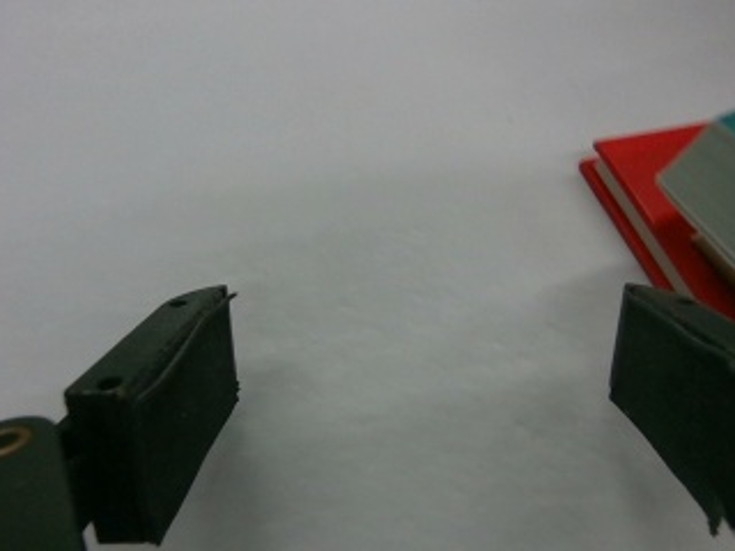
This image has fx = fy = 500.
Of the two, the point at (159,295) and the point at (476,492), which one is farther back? The point at (159,295)
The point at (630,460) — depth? 103 millimetres
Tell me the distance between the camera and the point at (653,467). 102 millimetres
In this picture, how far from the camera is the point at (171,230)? 131 millimetres
